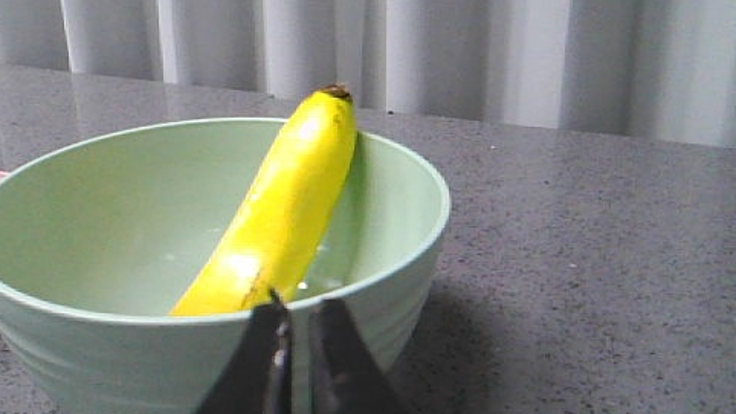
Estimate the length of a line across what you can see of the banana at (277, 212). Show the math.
True span ≈ 4.0 cm
Edges: (246, 194), (320, 238)
Apparent span = √((320 − 246)² + (238 − 194)²) = 86 px
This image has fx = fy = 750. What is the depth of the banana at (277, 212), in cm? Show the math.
Depth = focal length × true span / apparent span = 750 × 4.0 / 86 = 34.9 cm
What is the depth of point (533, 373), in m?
0.346
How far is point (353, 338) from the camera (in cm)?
9.9
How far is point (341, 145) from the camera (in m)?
0.357
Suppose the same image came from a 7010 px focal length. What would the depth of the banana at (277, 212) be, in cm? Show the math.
Depth = focal length × true span / apparent span = 7010 × 4.0 / 86 = 326.0 cm
